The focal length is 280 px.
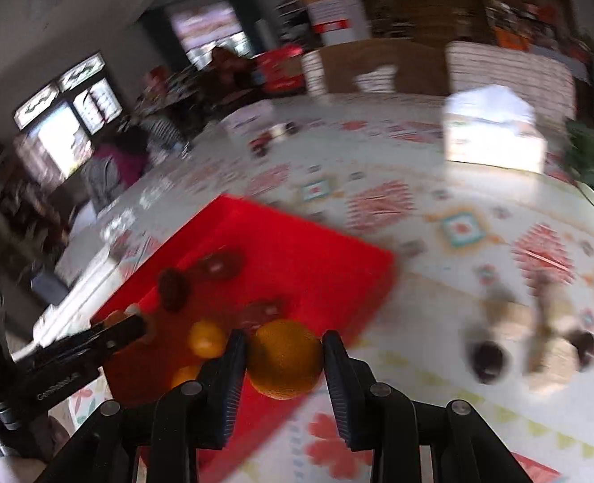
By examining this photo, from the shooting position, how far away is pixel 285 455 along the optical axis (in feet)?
0.45

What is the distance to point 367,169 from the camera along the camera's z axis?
1.126ft

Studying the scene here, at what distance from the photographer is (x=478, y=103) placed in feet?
0.87

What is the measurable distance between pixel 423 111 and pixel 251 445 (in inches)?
22.15

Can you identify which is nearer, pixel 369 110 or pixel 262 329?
pixel 262 329

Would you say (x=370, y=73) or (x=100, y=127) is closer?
(x=370, y=73)

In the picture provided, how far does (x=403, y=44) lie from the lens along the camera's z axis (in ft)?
2.03

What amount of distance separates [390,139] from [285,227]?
0.811 feet

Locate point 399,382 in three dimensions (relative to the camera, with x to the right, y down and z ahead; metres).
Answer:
(0.068, 0.090, 0.153)

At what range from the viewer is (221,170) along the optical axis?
1.601 feet

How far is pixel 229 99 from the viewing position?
2.98 m

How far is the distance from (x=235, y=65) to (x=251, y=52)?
3.05 metres

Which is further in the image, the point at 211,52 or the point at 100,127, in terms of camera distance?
the point at 100,127

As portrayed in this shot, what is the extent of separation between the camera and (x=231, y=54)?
9.338ft

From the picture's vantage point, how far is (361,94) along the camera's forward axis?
0.62 m

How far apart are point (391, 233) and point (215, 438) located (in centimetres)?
23.1

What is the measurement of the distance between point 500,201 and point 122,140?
3.963 ft

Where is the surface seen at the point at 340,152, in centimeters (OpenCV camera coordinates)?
(6.6, -13.7, 40.1)

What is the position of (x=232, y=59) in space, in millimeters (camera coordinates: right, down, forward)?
(-773, -2344, 2870)

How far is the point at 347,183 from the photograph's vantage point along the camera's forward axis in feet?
1.09

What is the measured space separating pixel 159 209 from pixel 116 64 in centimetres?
525.6

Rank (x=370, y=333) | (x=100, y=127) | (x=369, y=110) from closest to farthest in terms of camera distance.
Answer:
1. (x=370, y=333)
2. (x=369, y=110)
3. (x=100, y=127)

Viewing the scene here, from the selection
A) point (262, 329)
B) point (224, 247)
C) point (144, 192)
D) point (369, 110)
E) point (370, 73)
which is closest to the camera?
point (262, 329)
